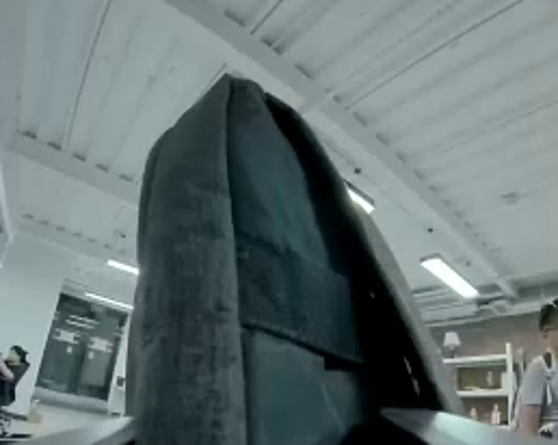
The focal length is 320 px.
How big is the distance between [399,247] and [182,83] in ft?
8.179

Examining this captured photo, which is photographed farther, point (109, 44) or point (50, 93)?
point (50, 93)

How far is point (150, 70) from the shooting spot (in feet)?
6.085

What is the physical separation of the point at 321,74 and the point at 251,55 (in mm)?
433

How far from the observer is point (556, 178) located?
2078 mm

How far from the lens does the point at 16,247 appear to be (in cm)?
426.3

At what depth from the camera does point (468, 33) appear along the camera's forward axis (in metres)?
1.411

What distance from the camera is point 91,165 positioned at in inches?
108.68

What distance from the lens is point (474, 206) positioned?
2.562 meters

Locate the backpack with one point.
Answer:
[251,344]

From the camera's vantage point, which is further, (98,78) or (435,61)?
(98,78)

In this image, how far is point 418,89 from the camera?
69.49 inches

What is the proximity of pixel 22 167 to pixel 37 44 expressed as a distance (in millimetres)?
1660

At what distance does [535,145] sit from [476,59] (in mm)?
850

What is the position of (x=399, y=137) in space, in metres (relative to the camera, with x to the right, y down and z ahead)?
(0.795, -0.580, 2.109)

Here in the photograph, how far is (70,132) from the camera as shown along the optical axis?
239.0 cm

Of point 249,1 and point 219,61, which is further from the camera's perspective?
point 219,61

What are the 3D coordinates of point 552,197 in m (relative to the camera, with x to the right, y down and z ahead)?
(2.229, -0.262, 2.250)
